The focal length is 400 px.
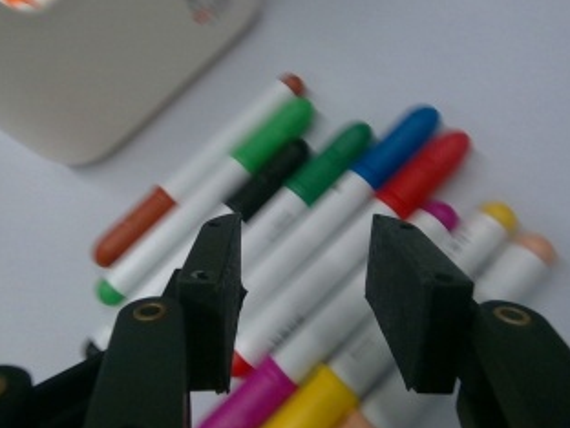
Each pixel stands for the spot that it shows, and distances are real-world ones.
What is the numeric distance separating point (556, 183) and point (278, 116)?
119 mm

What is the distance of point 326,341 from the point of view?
14.4cm

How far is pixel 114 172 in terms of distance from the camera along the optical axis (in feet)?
0.71

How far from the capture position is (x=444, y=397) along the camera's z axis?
13.0 cm

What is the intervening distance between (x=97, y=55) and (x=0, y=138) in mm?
130

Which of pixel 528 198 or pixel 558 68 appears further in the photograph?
pixel 558 68

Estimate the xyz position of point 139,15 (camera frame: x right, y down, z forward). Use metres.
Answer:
(-0.066, -0.090, 0.176)

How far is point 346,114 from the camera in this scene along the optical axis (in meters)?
0.20

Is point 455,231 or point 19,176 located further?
point 19,176

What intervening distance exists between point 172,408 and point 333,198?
12.5cm

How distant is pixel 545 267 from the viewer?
142 mm

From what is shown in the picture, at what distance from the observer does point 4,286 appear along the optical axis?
0.658 feet

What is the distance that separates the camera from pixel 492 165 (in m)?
0.17

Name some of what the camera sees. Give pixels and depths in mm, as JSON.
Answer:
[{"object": "blue marker", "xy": [373, 161], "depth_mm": 168}, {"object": "red marker", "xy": [390, 203], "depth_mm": 159}]

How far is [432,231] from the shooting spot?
153 millimetres

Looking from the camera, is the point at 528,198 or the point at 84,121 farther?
the point at 84,121

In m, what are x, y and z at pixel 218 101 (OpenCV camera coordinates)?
(-0.037, -0.063, 0.220)

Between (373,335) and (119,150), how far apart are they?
16.8 cm
